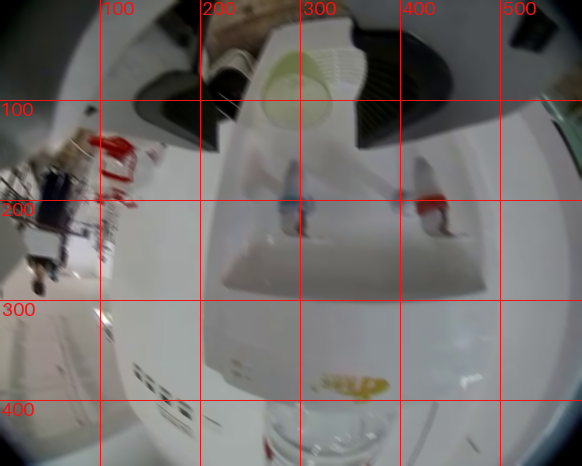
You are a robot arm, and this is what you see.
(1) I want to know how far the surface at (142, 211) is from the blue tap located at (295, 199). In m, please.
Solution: 1.023 m
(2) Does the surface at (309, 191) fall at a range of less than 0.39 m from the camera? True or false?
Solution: true
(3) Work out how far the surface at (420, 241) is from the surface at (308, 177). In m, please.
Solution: 0.141 m
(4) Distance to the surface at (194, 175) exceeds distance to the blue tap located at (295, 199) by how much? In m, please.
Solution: 0.468 m
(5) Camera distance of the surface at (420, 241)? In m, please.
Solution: 0.134 m
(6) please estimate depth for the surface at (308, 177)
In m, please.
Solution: 0.178 m
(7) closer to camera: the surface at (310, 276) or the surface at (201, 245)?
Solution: the surface at (310, 276)
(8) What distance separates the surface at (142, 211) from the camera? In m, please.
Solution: 0.674 m
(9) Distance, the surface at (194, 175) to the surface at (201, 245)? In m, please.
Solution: 0.320 m
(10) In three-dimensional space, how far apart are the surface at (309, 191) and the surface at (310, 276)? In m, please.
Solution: 0.093 m
